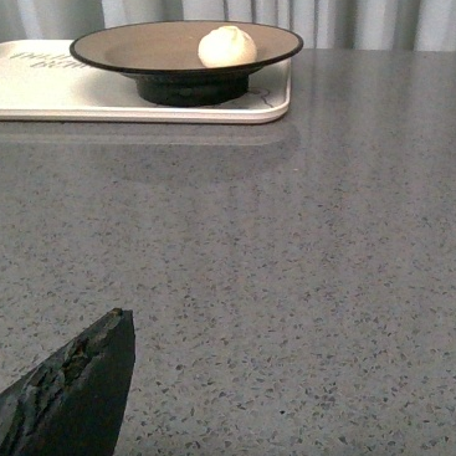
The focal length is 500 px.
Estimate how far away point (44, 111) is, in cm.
43.2
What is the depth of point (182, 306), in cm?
23.0
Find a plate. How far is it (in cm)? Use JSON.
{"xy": [152, 52], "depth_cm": 53.3}
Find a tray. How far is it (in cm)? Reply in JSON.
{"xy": [25, 80], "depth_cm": 54.0}
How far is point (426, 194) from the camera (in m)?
0.330
